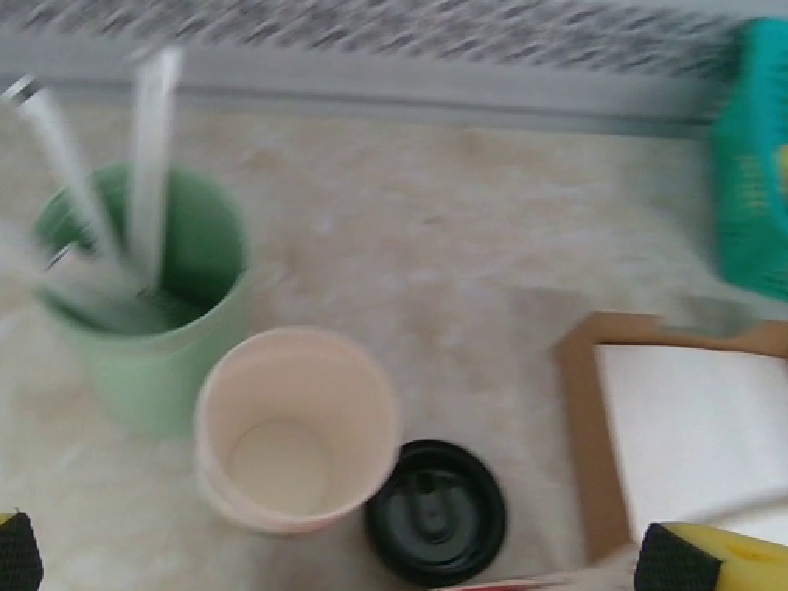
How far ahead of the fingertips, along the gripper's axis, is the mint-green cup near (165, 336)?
About 17.4 centimetres.
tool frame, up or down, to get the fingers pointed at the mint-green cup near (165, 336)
Down.
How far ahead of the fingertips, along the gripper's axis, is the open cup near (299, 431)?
About 24.0 centimetres.
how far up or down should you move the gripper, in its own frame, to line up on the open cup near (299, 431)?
Down by 15.1 centimetres.
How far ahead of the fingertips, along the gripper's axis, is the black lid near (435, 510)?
About 23.2 centimetres.
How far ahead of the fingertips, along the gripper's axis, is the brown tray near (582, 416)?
About 29.8 centimetres.
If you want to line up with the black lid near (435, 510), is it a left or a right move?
Right.
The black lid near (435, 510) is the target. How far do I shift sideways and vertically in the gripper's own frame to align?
Right by 6.3 centimetres, down by 20.7 centimetres.
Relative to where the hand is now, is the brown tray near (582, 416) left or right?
Right.
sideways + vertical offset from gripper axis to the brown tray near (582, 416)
Right by 17.6 centimetres, down by 17.9 centimetres.
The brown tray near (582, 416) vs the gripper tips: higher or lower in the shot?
Higher.
